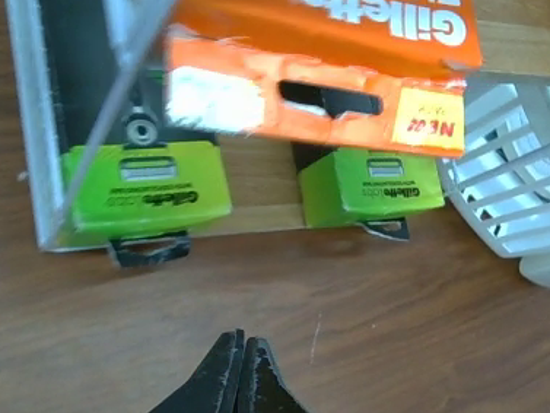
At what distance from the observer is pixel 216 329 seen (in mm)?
406

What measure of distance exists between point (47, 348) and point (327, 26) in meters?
0.28

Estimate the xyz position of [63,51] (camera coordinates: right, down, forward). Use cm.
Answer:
(-12.5, -9.1, 34.2)

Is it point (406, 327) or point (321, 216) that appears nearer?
point (321, 216)

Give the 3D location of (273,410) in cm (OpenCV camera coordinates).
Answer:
(0.0, 3.4, 9.2)

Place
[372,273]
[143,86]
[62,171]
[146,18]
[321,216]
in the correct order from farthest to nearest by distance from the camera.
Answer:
[372,273]
[321,216]
[143,86]
[62,171]
[146,18]

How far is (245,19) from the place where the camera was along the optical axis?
15.0 cm

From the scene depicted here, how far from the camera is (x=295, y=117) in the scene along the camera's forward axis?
16.0cm

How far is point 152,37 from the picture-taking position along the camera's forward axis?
0.15 m

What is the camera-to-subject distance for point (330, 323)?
1.479 feet

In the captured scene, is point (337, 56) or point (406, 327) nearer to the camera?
point (337, 56)

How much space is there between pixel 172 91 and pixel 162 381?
280 mm

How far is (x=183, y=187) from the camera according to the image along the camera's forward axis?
0.35 m

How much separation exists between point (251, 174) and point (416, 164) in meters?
0.13

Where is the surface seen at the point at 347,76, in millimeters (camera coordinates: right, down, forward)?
(21, -37, 168)

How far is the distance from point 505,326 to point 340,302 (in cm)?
19.0

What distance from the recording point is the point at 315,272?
0.46m

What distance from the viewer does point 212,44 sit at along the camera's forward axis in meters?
0.15

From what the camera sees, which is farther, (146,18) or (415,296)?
(415,296)

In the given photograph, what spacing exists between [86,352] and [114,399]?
3.5cm

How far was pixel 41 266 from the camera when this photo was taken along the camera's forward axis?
0.36 meters

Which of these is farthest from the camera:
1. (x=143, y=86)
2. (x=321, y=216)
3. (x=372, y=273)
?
(x=372, y=273)
